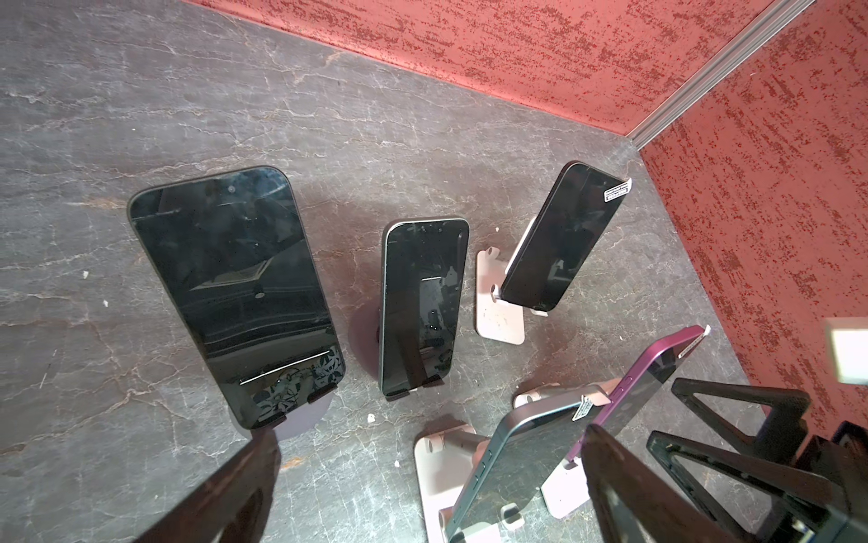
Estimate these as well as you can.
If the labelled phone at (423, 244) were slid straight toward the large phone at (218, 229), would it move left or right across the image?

left

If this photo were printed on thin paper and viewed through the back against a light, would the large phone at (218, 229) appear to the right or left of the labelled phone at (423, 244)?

right

